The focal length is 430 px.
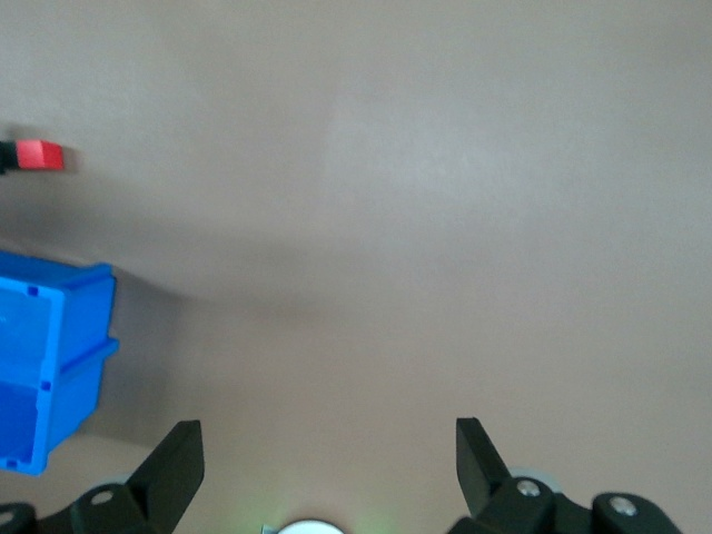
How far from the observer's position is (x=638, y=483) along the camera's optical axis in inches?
27.56

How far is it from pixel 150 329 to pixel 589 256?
2.220ft

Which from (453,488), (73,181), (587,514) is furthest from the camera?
(453,488)

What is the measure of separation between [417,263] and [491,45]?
12.56 inches

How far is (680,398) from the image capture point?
2.209 feet

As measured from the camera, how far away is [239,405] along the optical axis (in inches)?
27.04

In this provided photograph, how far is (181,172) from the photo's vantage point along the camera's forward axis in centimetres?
62.5

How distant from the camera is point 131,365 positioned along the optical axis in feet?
2.221

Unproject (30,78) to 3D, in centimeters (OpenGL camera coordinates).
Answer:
(-46.5, 27.0, -60.5)

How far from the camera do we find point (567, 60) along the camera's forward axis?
59.0cm

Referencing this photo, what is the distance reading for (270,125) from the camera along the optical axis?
0.612 m

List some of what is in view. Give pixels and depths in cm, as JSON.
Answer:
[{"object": "table", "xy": [328, 456], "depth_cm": 70.0}]

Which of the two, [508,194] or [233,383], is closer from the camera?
[508,194]

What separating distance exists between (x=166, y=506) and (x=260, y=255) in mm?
538

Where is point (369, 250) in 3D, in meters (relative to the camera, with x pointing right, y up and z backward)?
(0.016, 0.027, -0.641)

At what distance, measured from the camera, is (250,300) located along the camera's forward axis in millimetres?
657

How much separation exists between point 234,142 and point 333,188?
156 millimetres

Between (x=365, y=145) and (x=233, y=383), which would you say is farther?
(x=233, y=383)
